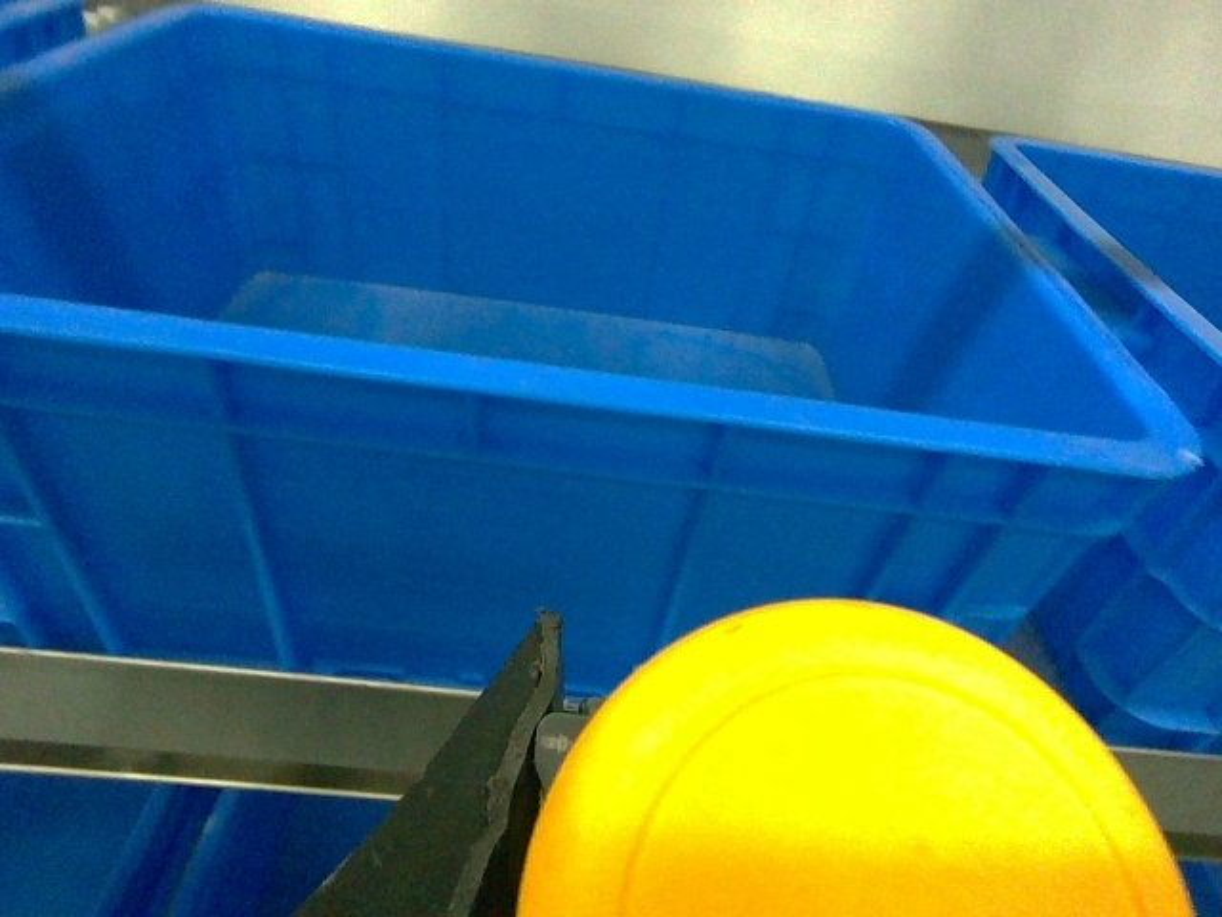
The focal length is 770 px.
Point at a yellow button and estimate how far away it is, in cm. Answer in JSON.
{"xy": [850, 772], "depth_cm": 6.6}
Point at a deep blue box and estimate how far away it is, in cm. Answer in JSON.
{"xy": [575, 390], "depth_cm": 19.7}
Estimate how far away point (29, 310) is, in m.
0.192
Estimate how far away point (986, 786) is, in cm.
6.6
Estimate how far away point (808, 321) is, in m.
0.531
